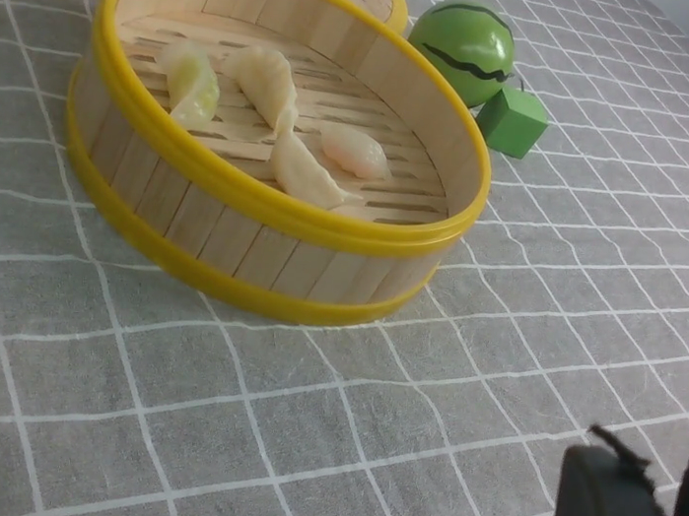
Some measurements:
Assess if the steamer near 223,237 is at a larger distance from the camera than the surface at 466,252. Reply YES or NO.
NO

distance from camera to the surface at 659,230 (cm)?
73.8 cm

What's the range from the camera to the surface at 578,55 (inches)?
36.7 in

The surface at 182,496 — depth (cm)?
34.2 cm

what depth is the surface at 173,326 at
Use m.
0.399 m

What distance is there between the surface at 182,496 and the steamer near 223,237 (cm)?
11.6 cm

